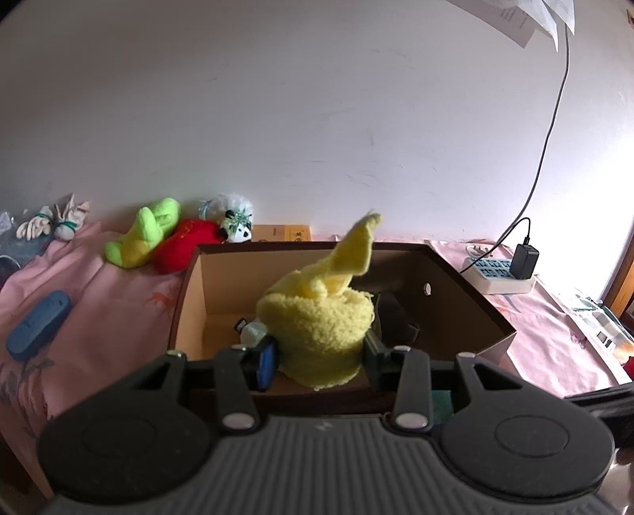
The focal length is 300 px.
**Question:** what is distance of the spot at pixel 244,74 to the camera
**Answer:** 47.0 centimetres

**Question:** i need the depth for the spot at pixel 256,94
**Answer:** 49.5 centimetres

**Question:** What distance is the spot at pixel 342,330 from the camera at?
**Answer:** 11.3 centimetres

